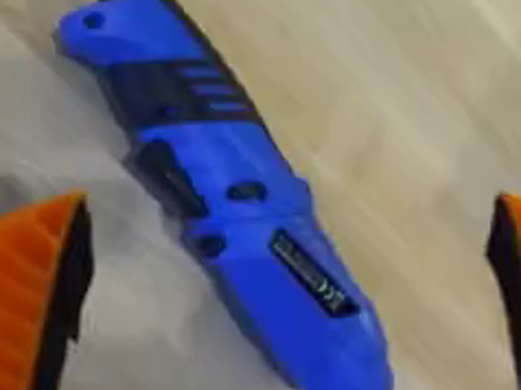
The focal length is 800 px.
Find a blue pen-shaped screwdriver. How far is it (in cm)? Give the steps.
Location: (226, 202)
Edges: (185, 246), (294, 173)
Apparent span = sqrt((294 - 185)^2 + (246 - 173)^2) = 131 px
Real span: about 5.1 cm
Distance from the camera = focal length * real span / apparent span = 800 * 5.1 / 131 = 31.1 cm
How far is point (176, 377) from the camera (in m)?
0.330
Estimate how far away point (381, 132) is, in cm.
39.5
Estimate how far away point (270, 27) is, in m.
0.359
